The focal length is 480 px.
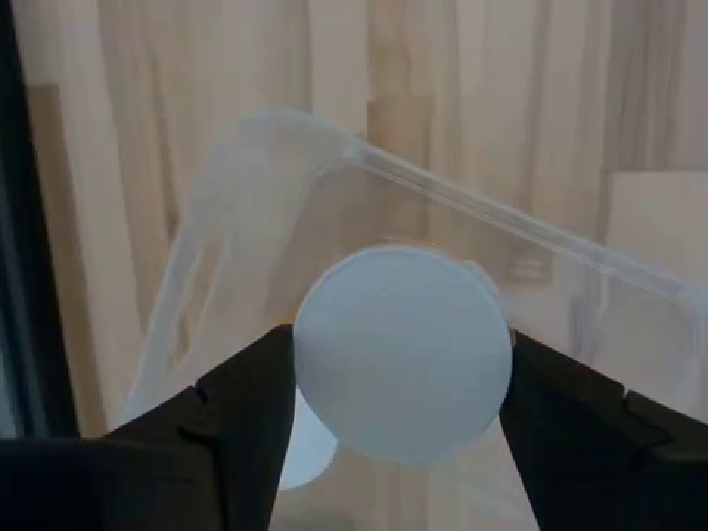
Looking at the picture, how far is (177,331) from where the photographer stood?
0.738 feet

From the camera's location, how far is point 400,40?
188 mm

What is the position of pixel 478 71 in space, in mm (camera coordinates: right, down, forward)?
(49, -76, 185)

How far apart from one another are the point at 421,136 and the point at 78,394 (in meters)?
0.208

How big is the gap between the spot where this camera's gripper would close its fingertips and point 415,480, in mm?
138

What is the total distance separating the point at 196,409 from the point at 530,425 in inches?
2.30

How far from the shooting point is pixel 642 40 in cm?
17.4

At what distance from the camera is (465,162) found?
0.192 metres

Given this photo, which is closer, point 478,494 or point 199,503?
point 199,503

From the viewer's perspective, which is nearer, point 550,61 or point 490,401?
point 490,401

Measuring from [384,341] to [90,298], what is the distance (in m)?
0.187

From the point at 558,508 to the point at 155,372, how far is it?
20.1 centimetres

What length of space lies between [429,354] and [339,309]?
2.0 cm

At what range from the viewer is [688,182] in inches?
7.10

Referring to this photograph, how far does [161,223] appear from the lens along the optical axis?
217 mm

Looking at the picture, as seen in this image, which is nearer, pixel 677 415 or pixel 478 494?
pixel 677 415

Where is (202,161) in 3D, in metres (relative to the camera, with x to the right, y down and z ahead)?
(-0.066, -0.045, 0.209)

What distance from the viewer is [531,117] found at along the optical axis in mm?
185

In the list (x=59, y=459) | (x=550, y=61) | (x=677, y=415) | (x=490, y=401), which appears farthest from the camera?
(x=550, y=61)

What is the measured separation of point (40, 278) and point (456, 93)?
204 millimetres

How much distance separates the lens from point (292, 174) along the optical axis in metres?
0.204

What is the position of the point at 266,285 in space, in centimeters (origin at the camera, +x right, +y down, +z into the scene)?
(-3.9, 0.9, 21.4)

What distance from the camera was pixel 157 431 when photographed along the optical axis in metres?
0.060

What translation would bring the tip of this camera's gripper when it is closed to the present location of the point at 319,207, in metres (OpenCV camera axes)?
(-0.026, -0.045, 0.095)

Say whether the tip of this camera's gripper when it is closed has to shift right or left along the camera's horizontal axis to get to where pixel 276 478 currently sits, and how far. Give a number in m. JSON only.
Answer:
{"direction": "left", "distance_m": 0.026}

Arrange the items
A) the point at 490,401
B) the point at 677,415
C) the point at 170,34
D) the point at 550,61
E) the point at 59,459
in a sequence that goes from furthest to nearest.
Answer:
1. the point at 170,34
2. the point at 550,61
3. the point at 490,401
4. the point at 677,415
5. the point at 59,459

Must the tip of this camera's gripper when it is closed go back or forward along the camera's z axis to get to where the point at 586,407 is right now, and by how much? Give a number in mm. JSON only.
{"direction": "back", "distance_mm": 40}
